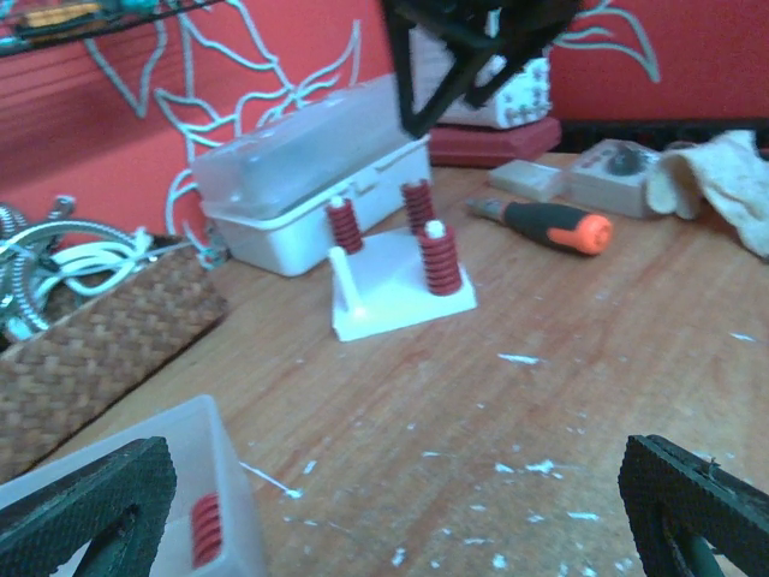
object length the large red spring at (436, 239) - 6 centimeters
the large red spring at (436, 239) measured width - 3 centimeters
the orange-handled screwdriver width (real) - 4 centimeters
nearest to cam (the orange-handled screwdriver|the small red spring at (207, 522)) - the small red spring
